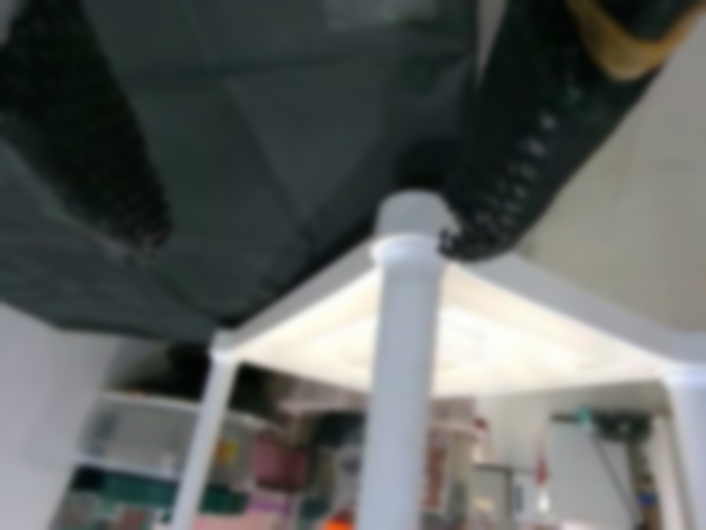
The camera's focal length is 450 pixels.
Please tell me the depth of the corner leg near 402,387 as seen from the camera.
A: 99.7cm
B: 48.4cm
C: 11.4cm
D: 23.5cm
D
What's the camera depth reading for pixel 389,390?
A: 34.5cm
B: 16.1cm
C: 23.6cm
C
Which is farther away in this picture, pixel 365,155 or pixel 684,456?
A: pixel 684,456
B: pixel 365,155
A
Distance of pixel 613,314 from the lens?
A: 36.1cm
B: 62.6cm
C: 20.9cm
A
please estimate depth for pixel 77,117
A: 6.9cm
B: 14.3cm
A
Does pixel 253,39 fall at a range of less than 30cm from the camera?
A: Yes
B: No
A
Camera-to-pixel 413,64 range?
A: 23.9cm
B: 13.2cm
A
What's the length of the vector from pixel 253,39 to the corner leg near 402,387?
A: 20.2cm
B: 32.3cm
A
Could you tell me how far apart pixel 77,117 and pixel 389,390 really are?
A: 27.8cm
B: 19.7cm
B
